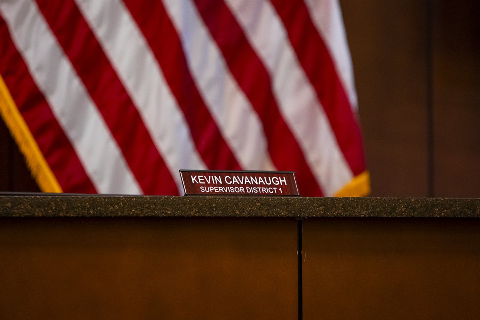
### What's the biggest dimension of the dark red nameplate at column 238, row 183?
Roughly 25 cm.

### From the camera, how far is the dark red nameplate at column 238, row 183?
Roughly 135 cm.

